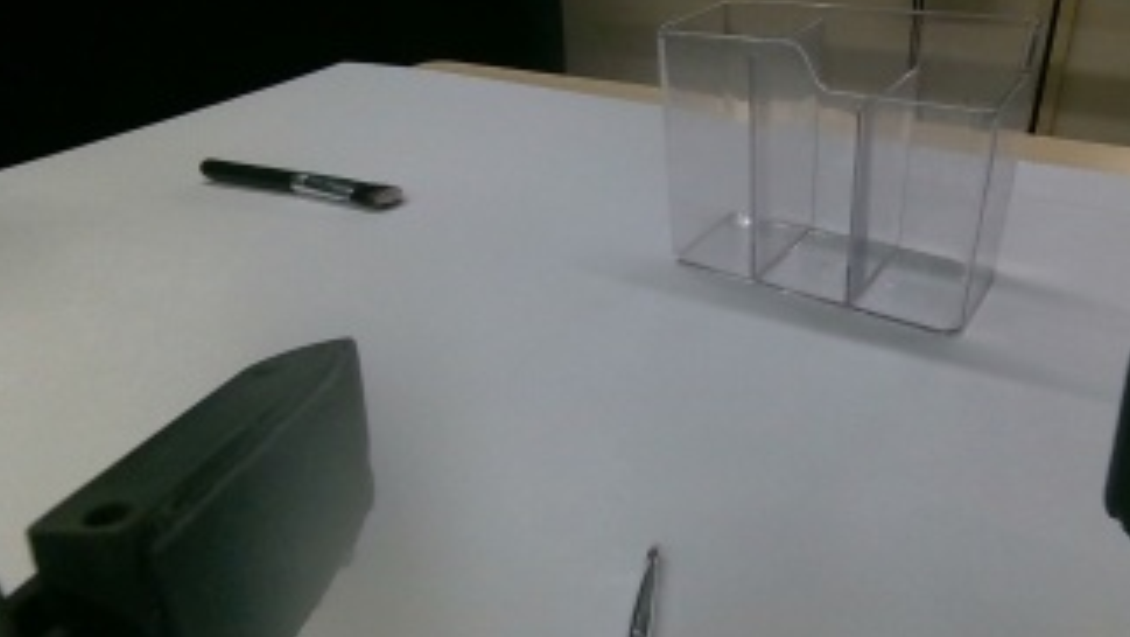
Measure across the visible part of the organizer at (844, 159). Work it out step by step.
Real span ~ 11.5 cm
Edge pixels: (806, 296), (854, 9)
Span in pixels = sqrt((854 - 806)**2 + (296 - 9)**2) = 291 px
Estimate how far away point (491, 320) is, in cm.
31.0
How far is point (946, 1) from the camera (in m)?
1.382
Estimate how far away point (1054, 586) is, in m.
0.189
